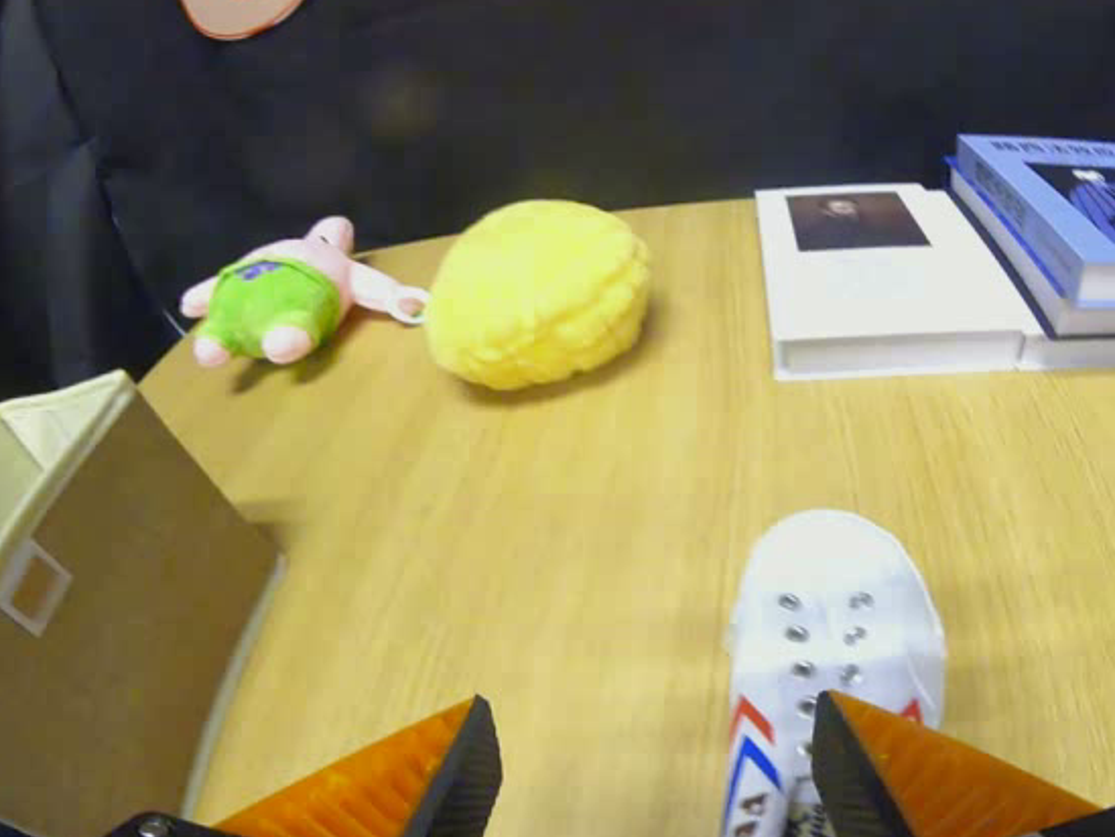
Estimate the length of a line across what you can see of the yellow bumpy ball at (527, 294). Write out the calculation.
Real span ~ 14.6 cm
Opposite edges: (431, 294), (648, 294)
Span in pixels = 648 - 431 = 217 px
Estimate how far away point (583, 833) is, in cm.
23.1
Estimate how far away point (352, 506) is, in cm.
41.2
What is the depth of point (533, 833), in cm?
23.3
